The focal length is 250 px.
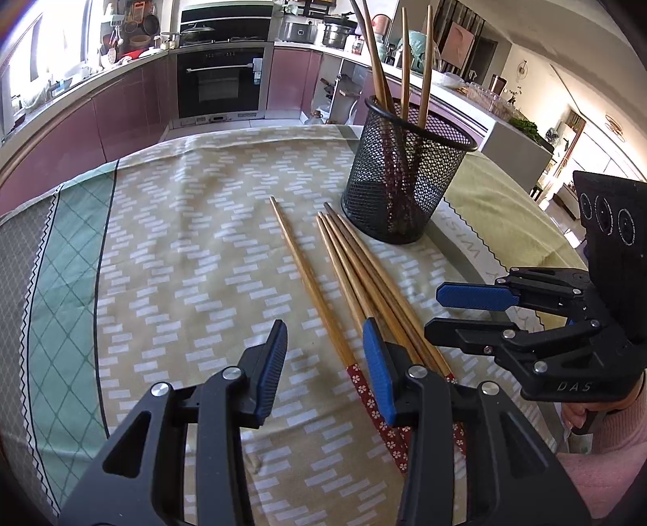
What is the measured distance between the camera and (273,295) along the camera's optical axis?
14.7 cm

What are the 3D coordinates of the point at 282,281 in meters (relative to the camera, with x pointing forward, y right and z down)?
(0.154, -0.027, 0.013)

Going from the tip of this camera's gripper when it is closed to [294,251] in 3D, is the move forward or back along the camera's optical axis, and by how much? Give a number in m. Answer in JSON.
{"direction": "forward", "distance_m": 0.038}

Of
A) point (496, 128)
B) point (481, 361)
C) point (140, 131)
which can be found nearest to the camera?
point (481, 361)

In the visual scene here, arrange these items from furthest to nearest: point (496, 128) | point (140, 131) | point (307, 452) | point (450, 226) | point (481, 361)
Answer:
point (140, 131), point (496, 128), point (450, 226), point (481, 361), point (307, 452)

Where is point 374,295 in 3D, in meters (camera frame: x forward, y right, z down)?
(0.156, 0.032, 0.021)

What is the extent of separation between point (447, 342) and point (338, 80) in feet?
5.815

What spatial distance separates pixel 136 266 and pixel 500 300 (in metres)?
0.249

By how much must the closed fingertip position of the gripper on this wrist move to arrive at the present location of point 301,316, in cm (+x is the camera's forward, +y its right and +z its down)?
(1.2, -1.4, -0.3)

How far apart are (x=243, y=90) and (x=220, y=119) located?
34.6cm

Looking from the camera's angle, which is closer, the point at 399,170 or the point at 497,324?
the point at 497,324

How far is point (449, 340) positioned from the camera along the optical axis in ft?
0.403

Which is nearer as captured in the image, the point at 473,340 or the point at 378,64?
the point at 473,340

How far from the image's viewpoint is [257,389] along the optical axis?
0.073m

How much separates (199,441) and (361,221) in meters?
0.181

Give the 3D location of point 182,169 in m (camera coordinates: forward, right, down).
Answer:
(0.195, -0.134, -0.086)

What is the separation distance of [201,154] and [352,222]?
164mm

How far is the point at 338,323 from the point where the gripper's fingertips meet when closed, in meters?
0.016

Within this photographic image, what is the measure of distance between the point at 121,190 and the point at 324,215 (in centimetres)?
19.6

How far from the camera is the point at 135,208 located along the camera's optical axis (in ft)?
0.536

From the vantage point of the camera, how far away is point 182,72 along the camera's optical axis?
1.348m

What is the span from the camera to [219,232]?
0.168 m

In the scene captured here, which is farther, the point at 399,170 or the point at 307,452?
the point at 399,170

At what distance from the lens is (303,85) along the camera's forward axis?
74.55 inches

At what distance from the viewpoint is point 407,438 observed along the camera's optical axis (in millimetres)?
103

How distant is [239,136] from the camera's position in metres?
0.238

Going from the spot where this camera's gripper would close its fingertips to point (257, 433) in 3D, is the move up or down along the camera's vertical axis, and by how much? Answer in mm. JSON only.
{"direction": "down", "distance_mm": 48}
